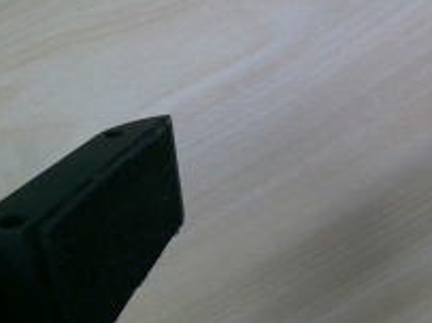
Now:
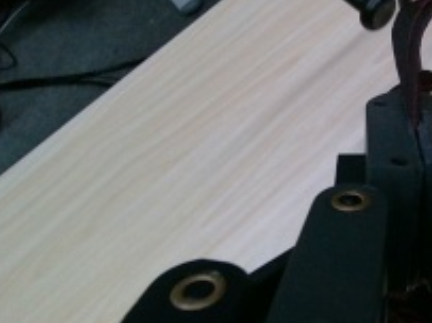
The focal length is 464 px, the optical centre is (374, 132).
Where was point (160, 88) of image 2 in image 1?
out of view
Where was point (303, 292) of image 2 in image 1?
on the gripper
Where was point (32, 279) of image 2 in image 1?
out of view
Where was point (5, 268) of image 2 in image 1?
out of view
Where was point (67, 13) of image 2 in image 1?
out of view
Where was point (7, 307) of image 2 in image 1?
out of view
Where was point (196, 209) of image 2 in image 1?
out of view
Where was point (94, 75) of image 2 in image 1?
out of view
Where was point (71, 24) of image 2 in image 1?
out of view
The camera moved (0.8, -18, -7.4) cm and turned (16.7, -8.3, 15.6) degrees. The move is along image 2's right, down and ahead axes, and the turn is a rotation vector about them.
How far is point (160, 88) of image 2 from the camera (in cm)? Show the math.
In image 1: out of view, so can't triangulate
Depth ≈ 40.4 cm
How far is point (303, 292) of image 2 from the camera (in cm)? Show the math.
In image 1: it moves with the camera, so can't triangulate
Depth ≈ 5.7 cm
